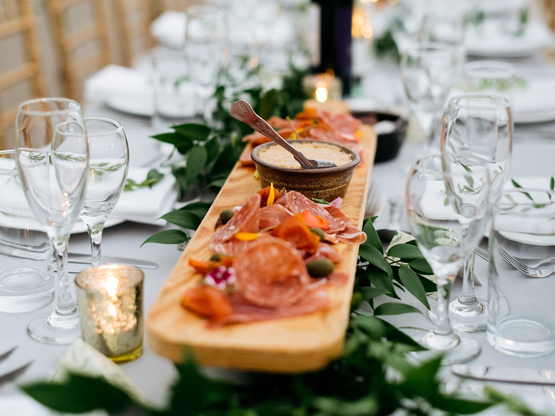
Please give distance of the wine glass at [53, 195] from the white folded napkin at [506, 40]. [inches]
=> I'd say 53.7 inches.
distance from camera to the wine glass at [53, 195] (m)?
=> Somewhere near 0.825 meters.
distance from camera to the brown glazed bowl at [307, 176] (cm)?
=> About 95.9 centimeters from the camera.
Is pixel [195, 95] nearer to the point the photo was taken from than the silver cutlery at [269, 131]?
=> No
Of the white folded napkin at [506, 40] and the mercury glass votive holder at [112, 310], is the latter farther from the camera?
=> No
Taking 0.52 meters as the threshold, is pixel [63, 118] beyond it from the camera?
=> Yes
